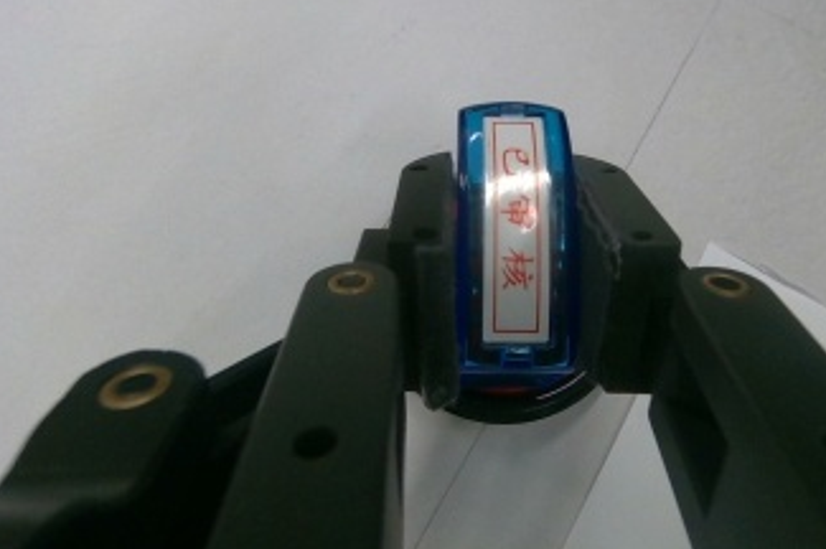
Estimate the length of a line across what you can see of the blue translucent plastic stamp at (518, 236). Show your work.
Actual size ≈ 5.6 cm
Edges: (518, 105), (518, 392)
Size in the image = 392 − 105 = 287 px
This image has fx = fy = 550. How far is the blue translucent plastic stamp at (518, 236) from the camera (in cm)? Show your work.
Depth = focal length × actual size ÷ size in the image = 550 × 5.6 ÷ 287 = 10.7 cm
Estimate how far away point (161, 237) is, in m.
0.153
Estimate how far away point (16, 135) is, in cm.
16.0
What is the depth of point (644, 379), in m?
0.092
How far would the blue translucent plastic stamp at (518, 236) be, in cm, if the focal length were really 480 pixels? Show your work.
Depth = focal length × actual size ÷ size in the image = 480 × 5.6 ÷ 287 = 9.4 cm
